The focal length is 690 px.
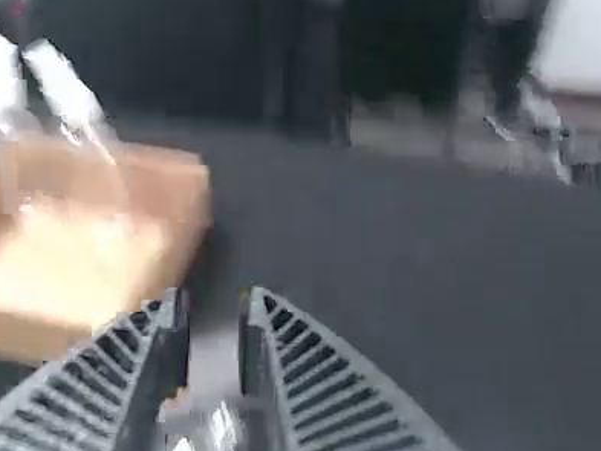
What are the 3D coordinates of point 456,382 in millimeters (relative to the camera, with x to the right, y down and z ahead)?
(84, 85, 386)

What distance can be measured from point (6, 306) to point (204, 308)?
113 mm

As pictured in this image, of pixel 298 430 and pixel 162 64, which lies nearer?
pixel 298 430

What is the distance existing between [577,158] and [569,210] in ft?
3.28

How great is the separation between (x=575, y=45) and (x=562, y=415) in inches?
52.32

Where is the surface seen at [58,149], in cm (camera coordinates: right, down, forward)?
(-16.9, -5.3, 47.0)

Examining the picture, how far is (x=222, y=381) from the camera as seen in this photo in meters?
0.37

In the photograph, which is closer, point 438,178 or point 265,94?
point 438,178

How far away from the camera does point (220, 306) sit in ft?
1.38

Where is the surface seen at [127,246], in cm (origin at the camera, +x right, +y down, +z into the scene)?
(-11.5, 1.4, 45.4)

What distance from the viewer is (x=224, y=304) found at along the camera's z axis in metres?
0.42

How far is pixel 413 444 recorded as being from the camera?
0.305 ft

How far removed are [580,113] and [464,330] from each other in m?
1.34

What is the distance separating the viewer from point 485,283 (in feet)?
1.43

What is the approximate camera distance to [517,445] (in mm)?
361

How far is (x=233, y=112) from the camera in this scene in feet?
2.67

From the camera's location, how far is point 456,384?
38.5cm

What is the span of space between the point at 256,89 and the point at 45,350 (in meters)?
0.48

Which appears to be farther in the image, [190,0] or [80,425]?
[190,0]

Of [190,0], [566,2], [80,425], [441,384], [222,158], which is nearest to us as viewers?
[80,425]

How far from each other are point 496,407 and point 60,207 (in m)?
0.31

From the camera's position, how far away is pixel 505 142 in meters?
1.58

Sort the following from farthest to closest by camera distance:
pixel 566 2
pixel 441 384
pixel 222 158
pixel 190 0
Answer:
1. pixel 566 2
2. pixel 190 0
3. pixel 222 158
4. pixel 441 384
